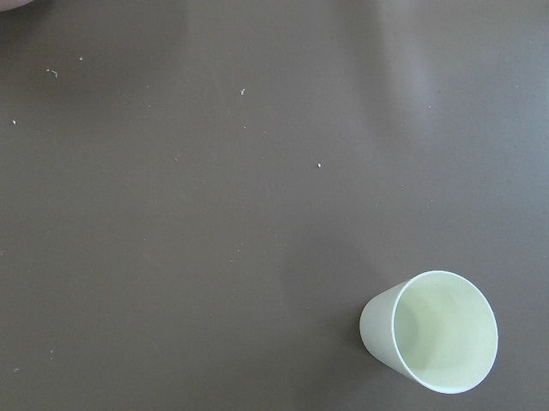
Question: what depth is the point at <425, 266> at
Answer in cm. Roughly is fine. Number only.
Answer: 36

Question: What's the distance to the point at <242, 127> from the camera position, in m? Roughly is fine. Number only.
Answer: 0.37

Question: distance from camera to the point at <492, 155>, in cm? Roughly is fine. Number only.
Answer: 41

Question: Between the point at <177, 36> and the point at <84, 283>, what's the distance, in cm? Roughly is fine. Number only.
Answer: 24

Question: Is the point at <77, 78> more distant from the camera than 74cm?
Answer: no

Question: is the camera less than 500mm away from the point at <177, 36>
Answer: yes

